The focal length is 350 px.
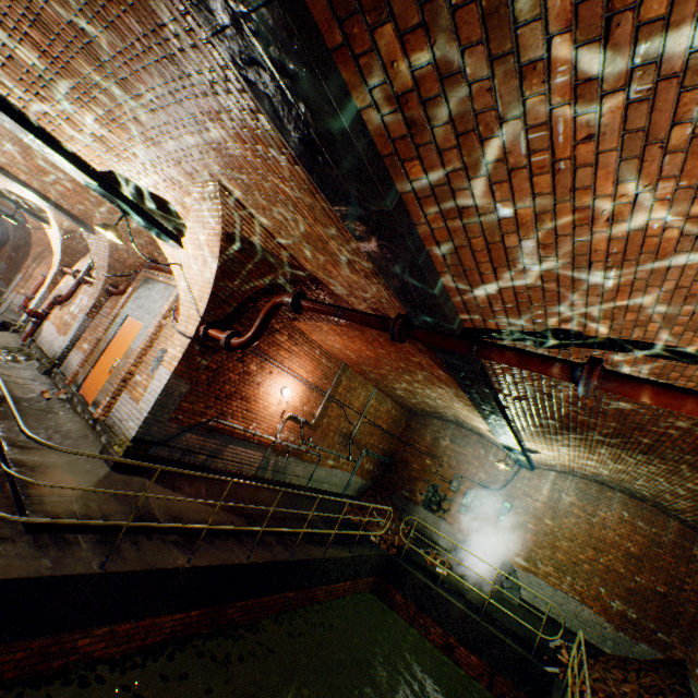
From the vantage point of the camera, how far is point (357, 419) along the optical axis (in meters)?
11.8

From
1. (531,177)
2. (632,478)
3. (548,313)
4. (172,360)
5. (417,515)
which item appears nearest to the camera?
(531,177)

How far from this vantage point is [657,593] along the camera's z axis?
9.23 m

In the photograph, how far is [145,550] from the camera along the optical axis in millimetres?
4988

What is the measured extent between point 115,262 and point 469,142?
10290mm

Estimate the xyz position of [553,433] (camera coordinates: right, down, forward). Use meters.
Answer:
(4.19, 1.73, 7.15)

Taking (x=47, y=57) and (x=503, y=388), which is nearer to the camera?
(x=47, y=57)

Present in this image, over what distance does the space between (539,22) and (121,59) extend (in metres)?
3.46

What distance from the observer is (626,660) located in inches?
347

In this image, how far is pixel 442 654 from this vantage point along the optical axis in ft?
29.5

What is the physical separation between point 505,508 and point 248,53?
517 inches

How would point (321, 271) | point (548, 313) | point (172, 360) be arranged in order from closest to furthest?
1. point (548, 313)
2. point (321, 271)
3. point (172, 360)

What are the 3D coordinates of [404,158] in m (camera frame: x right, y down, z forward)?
(0.35, -1.20, 2.20)

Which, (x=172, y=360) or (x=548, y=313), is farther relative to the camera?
(x=172, y=360)

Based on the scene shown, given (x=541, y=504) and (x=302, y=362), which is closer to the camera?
(x=302, y=362)

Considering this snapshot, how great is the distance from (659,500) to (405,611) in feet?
23.9

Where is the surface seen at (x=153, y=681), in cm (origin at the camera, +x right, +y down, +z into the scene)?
(-294, 500, 525)

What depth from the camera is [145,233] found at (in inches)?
338

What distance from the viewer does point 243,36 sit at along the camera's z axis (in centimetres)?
173

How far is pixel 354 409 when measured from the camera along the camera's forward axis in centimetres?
1159

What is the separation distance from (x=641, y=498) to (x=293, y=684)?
10.4 meters

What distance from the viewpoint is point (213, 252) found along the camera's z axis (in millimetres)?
5652

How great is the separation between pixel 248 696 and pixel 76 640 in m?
4.86
